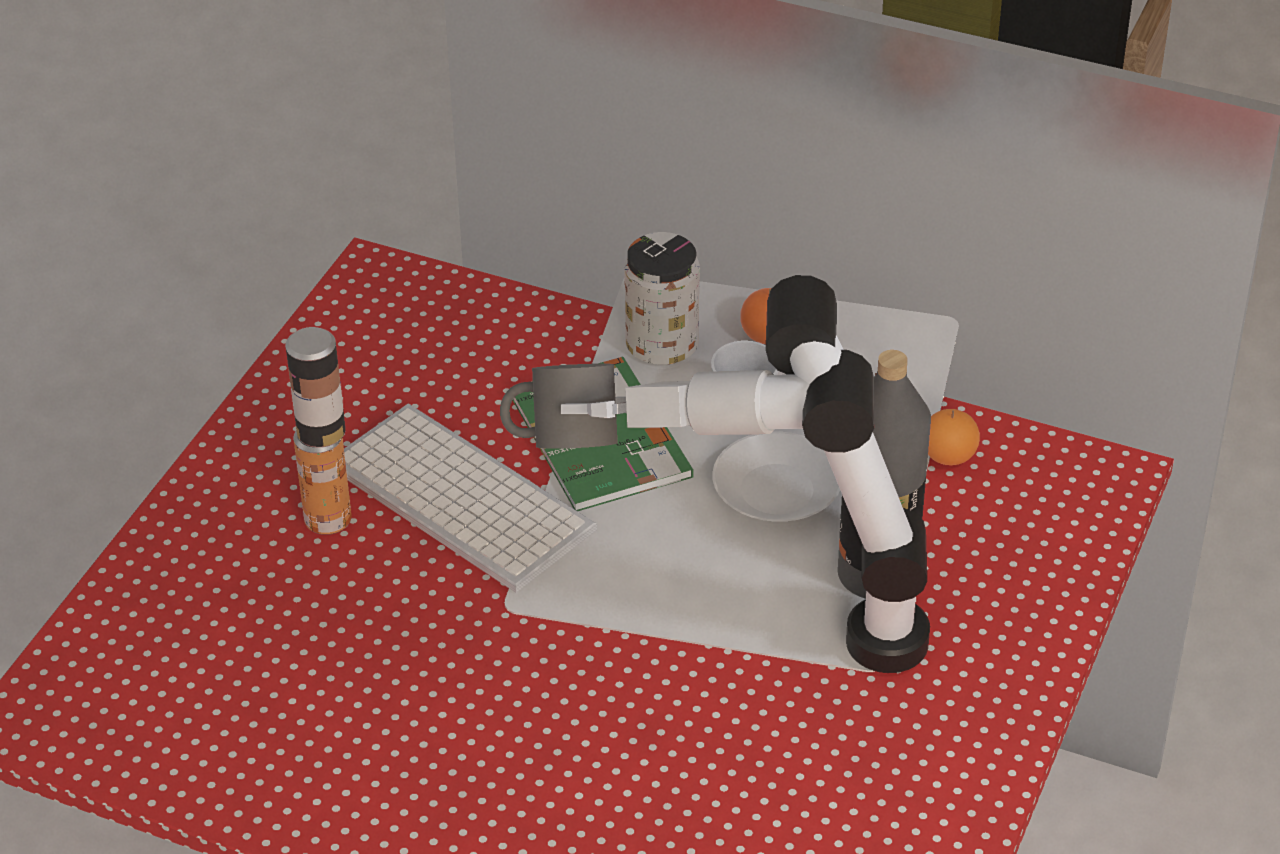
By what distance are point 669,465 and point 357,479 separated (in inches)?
13.98

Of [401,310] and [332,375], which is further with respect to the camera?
[401,310]

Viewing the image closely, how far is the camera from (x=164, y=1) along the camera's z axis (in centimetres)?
540.4

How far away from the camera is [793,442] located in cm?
308.8

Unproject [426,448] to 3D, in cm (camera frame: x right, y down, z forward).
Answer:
(-24.5, 2.5, 309.0)

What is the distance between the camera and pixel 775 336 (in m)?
2.548

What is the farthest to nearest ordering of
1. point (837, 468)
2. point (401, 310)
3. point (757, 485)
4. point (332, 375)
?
point (401, 310) → point (757, 485) → point (332, 375) → point (837, 468)

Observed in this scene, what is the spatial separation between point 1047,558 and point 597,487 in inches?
20.05

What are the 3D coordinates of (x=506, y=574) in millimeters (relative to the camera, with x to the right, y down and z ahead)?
(-146, 161, 2946)

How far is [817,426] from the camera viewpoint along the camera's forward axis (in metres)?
2.527

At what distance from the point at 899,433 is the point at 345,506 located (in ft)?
2.110

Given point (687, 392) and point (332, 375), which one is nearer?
point (687, 392)

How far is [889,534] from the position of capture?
2736mm

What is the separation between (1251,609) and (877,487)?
1.631m

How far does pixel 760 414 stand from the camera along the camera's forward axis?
256.2 cm

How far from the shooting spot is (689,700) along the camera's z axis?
283.1 centimetres

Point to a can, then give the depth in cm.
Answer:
[323,487], 296.2 cm

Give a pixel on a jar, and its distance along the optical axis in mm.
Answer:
[662, 298], 3140 mm

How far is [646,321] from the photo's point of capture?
316.9 centimetres
